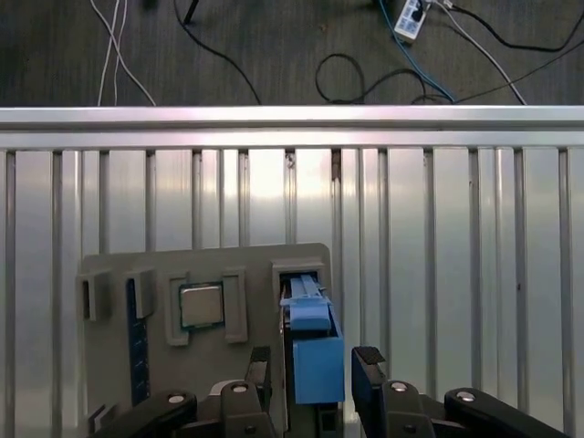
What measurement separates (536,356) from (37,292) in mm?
432

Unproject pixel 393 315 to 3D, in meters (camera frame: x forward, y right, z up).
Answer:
(0.310, 0.089, -0.079)

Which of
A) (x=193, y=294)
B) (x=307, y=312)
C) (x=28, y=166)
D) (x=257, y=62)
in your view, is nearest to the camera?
(x=307, y=312)

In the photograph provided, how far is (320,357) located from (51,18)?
4.812ft

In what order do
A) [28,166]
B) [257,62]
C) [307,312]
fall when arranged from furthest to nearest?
1. [257,62]
2. [28,166]
3. [307,312]

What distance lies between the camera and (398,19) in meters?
1.138

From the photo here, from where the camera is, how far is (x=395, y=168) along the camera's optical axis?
31.3cm

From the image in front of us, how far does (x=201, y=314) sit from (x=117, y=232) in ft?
0.336

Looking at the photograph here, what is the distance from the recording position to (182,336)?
288 mm

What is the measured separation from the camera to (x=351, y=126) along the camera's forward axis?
31.4cm

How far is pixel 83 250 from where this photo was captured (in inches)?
12.10

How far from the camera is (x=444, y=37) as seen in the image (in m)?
1.160

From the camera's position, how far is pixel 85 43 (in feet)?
3.800

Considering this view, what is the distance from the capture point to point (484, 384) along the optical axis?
30.8cm

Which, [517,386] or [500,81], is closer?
[517,386]

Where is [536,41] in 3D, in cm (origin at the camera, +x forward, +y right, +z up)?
(117.8, 81.0, 59.8)

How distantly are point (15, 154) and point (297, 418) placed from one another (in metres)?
0.323

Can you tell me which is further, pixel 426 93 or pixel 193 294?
pixel 426 93

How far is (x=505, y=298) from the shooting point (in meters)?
0.311

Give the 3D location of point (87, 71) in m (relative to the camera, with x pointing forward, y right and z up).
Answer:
(1.157, -0.654, 0.489)

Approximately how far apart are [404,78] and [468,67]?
21.4 cm

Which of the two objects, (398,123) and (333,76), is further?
(333,76)

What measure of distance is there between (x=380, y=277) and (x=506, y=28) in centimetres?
127.2
